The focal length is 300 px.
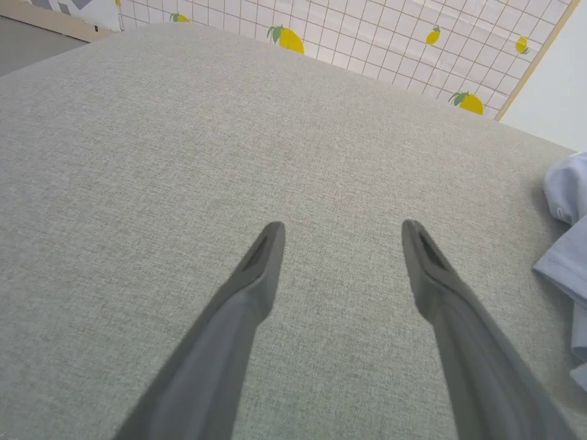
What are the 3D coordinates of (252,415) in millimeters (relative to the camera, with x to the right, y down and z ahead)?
(-18, 89, 140)

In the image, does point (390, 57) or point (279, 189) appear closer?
point (279, 189)

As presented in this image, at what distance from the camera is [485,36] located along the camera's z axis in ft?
2.35

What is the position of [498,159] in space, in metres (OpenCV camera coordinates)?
(0.226, -0.067, 0.299)

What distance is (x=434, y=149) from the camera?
0.927ft

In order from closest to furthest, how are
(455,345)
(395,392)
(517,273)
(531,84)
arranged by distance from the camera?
(455,345), (395,392), (517,273), (531,84)

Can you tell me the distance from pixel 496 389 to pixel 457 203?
0.21 m

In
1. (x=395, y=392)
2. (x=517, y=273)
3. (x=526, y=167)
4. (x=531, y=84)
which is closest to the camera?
(x=395, y=392)

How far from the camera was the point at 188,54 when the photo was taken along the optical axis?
344mm

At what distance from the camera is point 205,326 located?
2.76 inches

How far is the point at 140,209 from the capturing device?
0.19 m

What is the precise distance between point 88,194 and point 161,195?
0.04 metres

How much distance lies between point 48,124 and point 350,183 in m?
0.23

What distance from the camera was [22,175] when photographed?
0.20 m

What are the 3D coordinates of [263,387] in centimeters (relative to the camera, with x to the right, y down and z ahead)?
(-1.4, 7.9, 14.6)

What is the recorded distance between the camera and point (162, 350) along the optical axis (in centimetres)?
15.0

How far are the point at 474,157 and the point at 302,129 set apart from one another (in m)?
0.18

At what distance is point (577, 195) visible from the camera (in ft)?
0.70

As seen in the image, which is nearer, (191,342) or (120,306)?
(191,342)

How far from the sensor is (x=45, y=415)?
0.13m

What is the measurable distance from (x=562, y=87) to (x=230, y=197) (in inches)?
43.47

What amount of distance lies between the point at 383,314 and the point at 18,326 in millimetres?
181

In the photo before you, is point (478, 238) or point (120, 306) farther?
point (478, 238)
